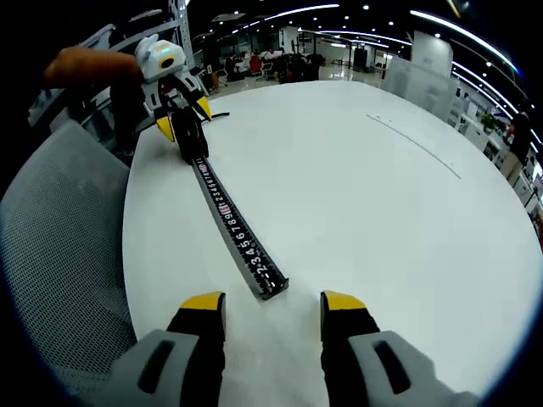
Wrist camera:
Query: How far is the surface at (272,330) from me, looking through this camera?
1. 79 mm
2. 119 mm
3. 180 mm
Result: 2
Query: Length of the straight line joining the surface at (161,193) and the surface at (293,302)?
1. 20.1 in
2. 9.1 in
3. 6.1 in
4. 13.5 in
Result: 2
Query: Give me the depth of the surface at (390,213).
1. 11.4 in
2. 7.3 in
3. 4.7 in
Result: 2
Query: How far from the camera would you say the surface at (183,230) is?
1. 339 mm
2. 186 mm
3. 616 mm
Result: 2
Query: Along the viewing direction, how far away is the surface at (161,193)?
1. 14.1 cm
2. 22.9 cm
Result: 2
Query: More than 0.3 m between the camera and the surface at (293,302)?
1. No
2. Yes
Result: 1
